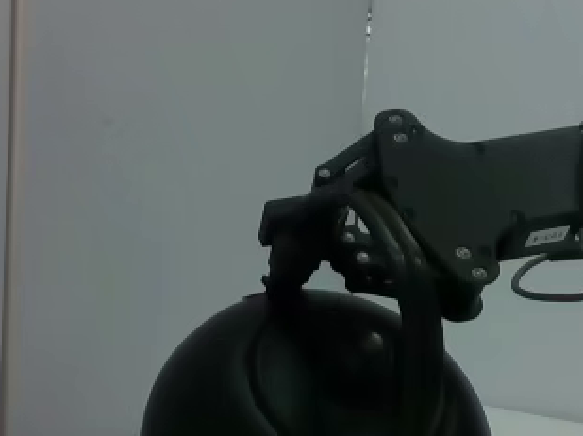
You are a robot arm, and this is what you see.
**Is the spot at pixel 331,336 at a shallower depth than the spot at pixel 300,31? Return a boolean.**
true

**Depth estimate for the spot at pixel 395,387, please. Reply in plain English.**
Maybe 0.371 m.

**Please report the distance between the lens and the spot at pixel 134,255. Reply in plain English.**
0.706 m.

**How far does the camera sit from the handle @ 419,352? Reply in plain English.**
0.364 m or so.

